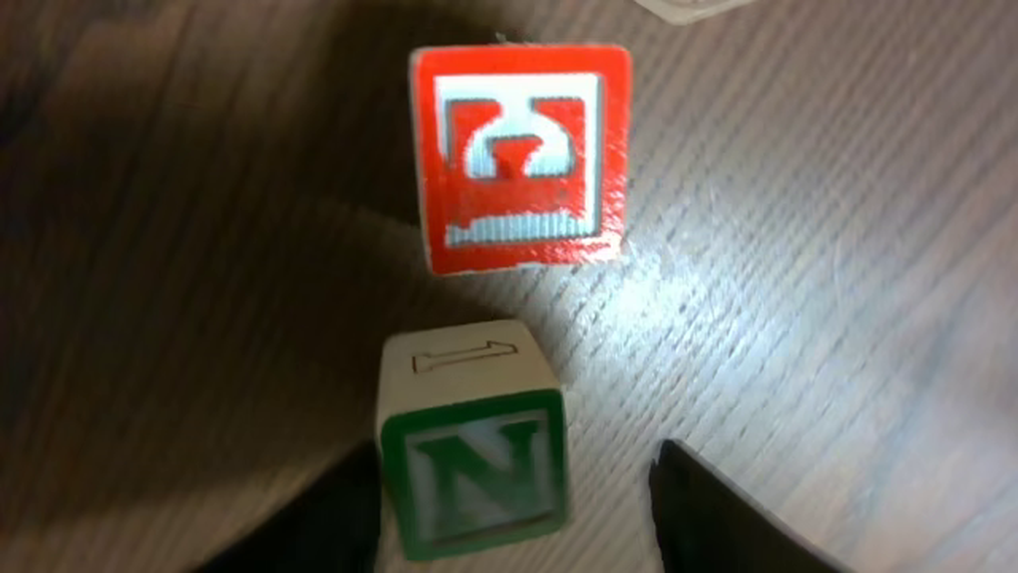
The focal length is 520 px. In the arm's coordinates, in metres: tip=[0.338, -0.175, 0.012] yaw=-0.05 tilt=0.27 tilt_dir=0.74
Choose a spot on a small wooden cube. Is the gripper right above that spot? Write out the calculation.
Small wooden cube: pixel (471, 419)
Going straight down, the gripper lands at: (507, 469)
Gap right in the picture ≈ -0.008 m
Gap up in the picture ≈ 0.018 m
Picture right, in the arm's axes = (cos(yaw), sin(yaw)) = (cos(-0.05), sin(-0.05)) = (0.999, -0.050)
Picture up, in the arm's axes = (-sin(yaw), cos(yaw)) = (0.050, 0.999)
Move = gap right × picture right + gap up × picture up = -0.008 × (0.999, -0.050) + 0.018 × (0.050, 0.999) = (-0.007, 0.018) m
Goal = tip + move = (0.338, -0.175) + (-0.007, 0.018) = (0.331, -0.157) m
Distance to move = √((-0.007)² + 0.018²) = 0.019 m
Lined up (within 0.02 m)? 0.019 < 0.02, so yes
